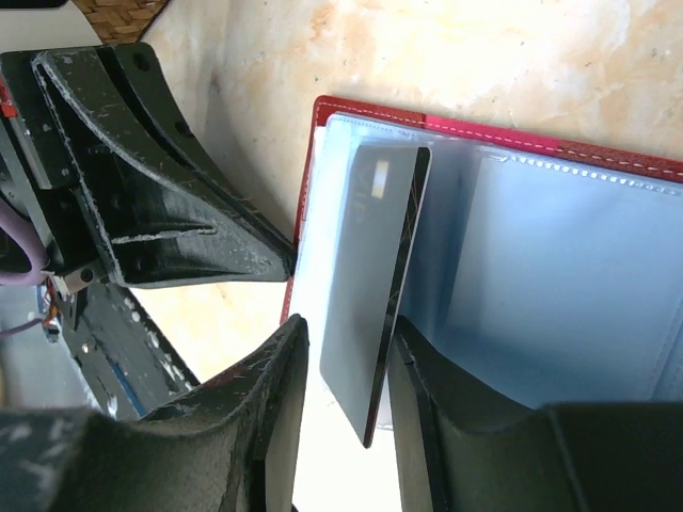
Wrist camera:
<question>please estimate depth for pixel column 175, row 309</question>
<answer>I'd estimate 29.7cm.</answer>
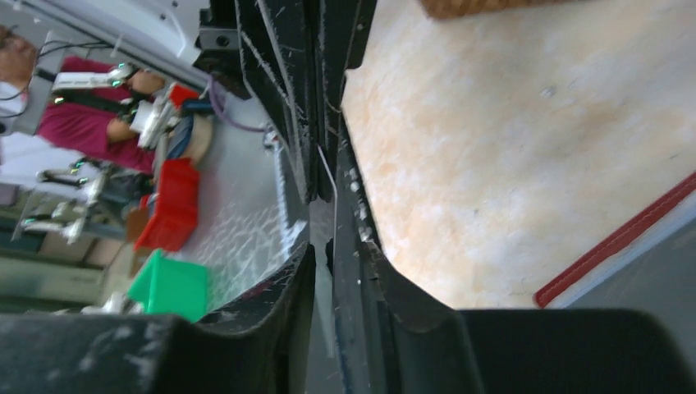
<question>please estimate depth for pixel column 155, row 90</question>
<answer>I'd estimate 134.3cm.</answer>
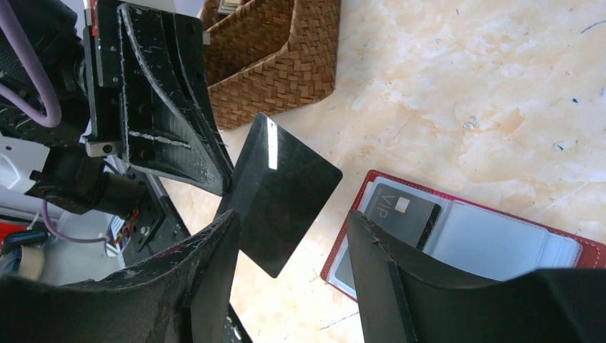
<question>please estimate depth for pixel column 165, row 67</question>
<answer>I'd estimate 18.6cm.</answer>
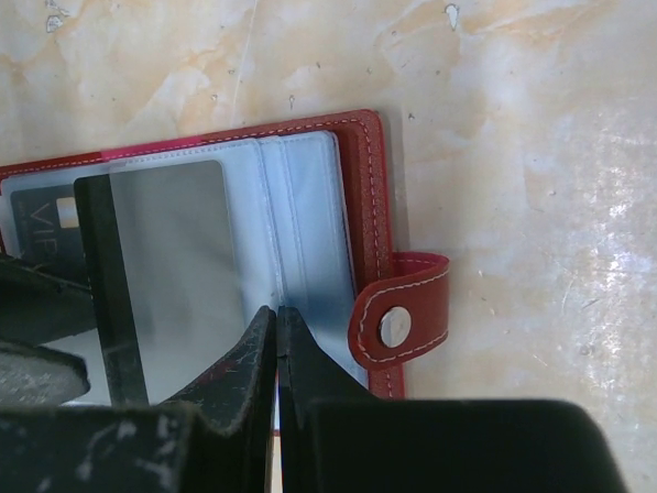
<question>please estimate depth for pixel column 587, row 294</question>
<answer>I'd estimate 13.0cm.</answer>
